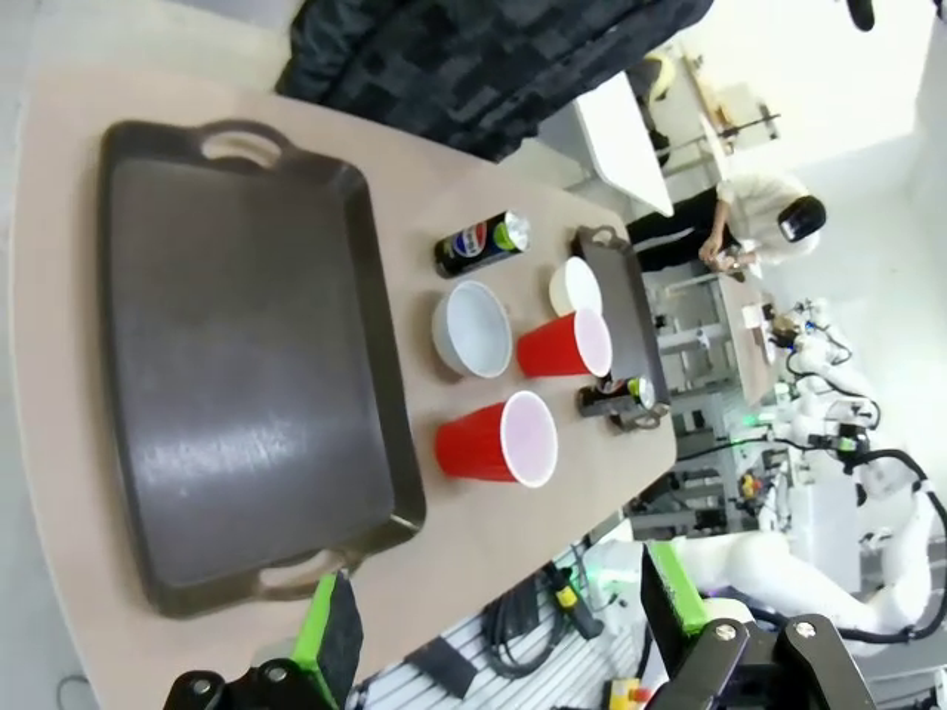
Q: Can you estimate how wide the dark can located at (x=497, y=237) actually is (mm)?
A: 48 millimetres
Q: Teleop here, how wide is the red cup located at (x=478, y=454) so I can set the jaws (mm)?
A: 81 millimetres
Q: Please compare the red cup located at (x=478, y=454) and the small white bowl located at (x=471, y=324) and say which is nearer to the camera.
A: The red cup
